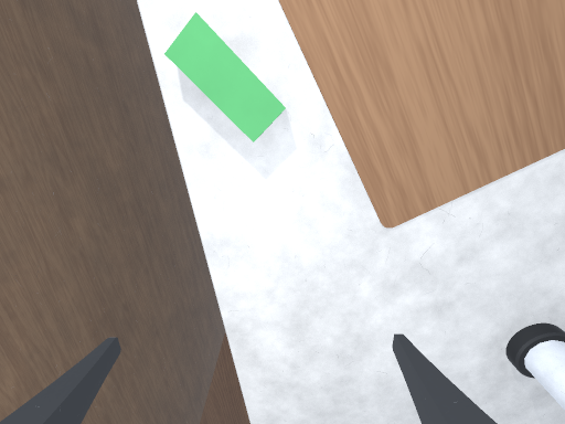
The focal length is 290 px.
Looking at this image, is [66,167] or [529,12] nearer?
[529,12]

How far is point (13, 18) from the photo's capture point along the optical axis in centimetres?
34.5

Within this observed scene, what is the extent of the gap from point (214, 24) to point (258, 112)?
0.351 ft

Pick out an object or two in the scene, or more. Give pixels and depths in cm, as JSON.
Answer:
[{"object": "block", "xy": [224, 77], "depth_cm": 30.3}]

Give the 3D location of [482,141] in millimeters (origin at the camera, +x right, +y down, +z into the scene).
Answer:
(244, -85, 348)

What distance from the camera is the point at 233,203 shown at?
38.3 centimetres

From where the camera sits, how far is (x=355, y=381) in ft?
1.592

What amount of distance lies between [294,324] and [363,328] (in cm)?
10.9

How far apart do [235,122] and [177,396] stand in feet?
1.942

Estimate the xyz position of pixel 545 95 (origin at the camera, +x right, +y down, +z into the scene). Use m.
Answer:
(0.303, -0.134, 0.330)

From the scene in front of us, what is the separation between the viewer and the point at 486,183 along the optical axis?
36.6 centimetres

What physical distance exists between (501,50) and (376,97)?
14.0 centimetres

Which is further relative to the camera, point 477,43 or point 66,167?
point 66,167

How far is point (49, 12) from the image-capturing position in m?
0.401

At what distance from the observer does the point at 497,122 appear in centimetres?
34.0

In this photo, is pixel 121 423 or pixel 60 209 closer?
pixel 60 209

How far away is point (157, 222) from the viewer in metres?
0.620

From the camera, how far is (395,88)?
13.00 inches
